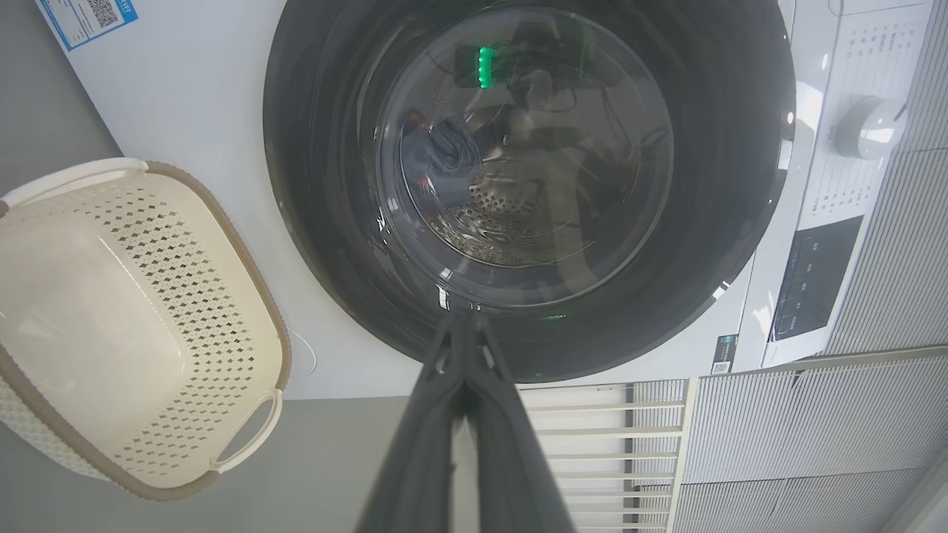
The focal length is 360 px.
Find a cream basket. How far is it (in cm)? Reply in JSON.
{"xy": [126, 318], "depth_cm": 40.7}
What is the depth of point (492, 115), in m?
0.352
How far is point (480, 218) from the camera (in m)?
0.411
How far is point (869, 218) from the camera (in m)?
0.365
